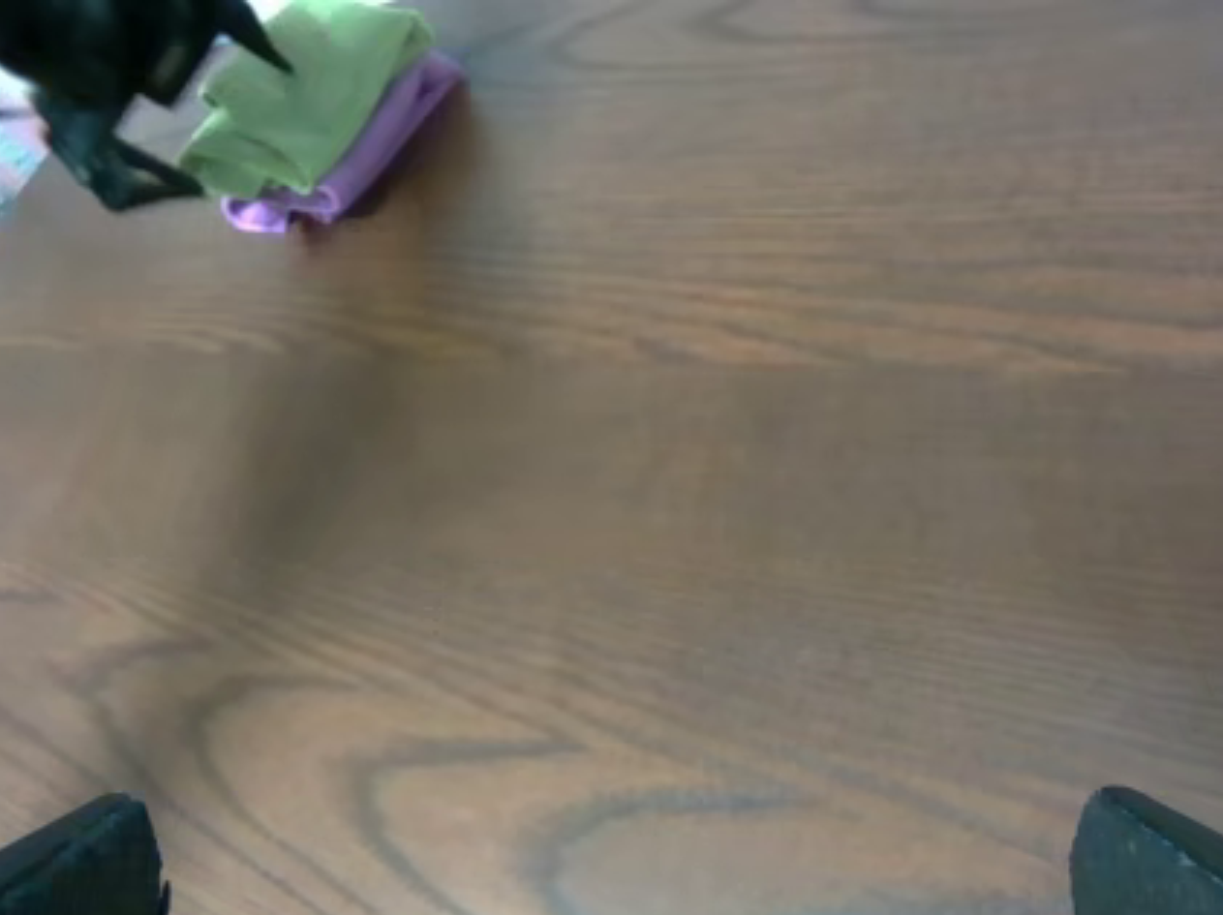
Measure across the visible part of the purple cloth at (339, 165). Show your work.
Actual size ≈ 17.8 cm
Edge pixels: (247, 232), (460, 79)
Size in the image = √((460 − 247)² + (232 − 79)²) = 262 px
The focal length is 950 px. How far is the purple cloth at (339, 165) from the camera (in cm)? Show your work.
Distance from the camera = focal length × actual size / size in the image = 950 × 17.8 / 262 = 64.5 cm
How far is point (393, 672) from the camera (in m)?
0.415
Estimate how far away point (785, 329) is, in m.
0.415
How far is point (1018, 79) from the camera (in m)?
0.428
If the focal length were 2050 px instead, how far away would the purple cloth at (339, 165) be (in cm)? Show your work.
Distance from the camera = focal length × actual size / size in the image = 2050 × 17.8 / 262 = 139.3 cm
